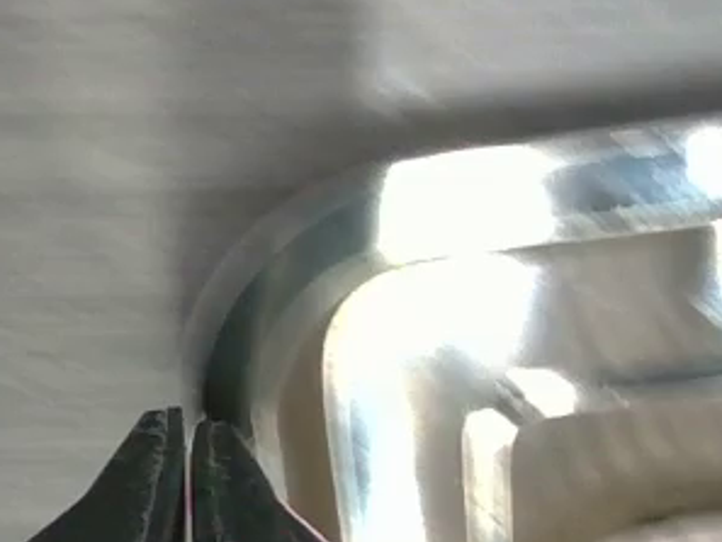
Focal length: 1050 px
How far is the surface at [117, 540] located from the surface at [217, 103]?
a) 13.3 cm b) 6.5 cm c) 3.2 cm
b

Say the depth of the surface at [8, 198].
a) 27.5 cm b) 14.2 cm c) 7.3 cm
b

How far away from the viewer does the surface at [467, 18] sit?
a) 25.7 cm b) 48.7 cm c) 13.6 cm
c

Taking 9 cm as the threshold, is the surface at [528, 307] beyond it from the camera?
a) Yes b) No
a

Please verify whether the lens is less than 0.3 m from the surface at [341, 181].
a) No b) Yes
b

